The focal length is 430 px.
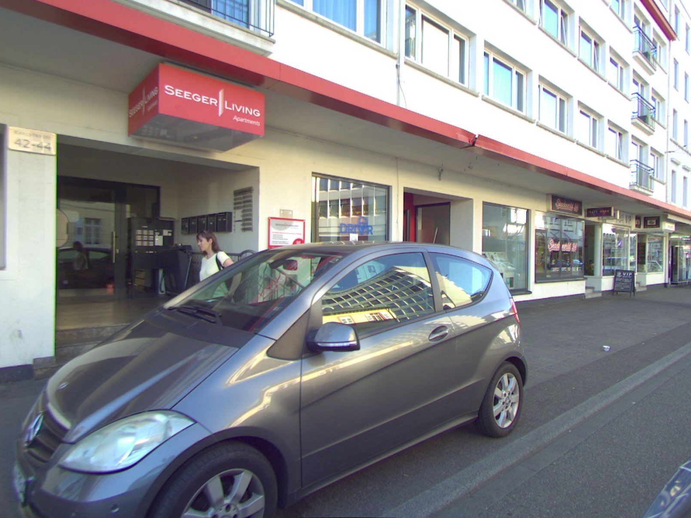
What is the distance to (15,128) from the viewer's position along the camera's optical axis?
182 inches

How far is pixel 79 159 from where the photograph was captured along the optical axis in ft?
26.7

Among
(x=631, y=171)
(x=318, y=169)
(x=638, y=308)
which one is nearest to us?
(x=318, y=169)

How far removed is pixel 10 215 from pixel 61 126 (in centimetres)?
111

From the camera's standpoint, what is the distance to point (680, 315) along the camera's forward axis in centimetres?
1124

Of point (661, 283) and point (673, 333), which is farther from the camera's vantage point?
point (661, 283)

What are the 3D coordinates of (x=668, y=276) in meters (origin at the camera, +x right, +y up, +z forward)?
(16.97, -0.86, 22.43)

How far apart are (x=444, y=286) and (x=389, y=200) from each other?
16.5 feet

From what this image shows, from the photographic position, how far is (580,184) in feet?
39.4

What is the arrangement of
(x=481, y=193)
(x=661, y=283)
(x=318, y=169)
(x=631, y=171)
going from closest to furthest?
(x=318, y=169) → (x=481, y=193) → (x=631, y=171) → (x=661, y=283)

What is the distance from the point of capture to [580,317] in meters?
10.4

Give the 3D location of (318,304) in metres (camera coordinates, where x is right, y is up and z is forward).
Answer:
(-0.26, -0.42, 4.15)

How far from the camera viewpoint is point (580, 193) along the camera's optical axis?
13.8 meters

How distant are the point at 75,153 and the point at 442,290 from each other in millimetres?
7692

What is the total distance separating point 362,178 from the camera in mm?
8059

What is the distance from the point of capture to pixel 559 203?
1327 cm

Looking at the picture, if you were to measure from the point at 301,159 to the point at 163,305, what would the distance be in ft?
14.6

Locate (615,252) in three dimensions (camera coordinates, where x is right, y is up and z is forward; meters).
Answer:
(11.91, 0.28, 18.82)

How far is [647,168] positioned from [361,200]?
17335 mm

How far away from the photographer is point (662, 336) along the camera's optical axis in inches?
324

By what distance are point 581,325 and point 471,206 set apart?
3588 millimetres

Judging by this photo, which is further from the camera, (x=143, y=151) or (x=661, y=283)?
(x=661, y=283)

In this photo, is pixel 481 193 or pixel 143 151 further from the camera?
pixel 481 193
